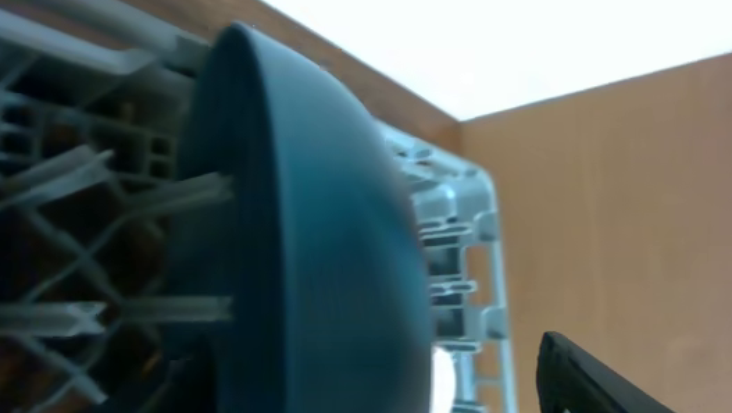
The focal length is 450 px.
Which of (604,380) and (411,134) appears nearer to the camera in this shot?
(604,380)

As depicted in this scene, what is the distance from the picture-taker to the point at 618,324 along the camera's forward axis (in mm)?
514

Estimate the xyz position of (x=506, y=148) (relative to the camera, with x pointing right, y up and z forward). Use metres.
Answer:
(0.196, 0.081, 0.622)

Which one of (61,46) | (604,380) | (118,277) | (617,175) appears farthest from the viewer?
(617,175)

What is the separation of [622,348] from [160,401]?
22.22 inches

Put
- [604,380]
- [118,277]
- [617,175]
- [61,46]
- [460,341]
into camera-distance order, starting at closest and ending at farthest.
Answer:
[604,380]
[61,46]
[118,277]
[460,341]
[617,175]

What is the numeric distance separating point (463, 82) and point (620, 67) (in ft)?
0.595

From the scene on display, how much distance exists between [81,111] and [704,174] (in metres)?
0.578

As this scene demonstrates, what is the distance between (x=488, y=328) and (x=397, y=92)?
0.925 feet

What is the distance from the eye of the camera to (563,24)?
0.415 m

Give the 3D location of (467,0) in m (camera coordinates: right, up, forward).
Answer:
(0.086, 0.173, 0.376)

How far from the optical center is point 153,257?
25.5 centimetres

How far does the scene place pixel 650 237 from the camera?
0.506 meters

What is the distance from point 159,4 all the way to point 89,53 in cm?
12.4

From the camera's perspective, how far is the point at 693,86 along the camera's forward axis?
50.0 cm

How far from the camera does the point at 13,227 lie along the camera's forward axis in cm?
20.5

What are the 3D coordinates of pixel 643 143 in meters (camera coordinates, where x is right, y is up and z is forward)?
(0.332, 0.075, 0.523)

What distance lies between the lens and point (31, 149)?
215 mm

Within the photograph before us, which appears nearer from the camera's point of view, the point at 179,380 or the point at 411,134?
the point at 179,380

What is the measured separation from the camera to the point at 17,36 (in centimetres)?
16.8

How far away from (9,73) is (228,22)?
16.8cm

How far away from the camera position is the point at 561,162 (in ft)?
1.894

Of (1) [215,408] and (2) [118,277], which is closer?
(1) [215,408]
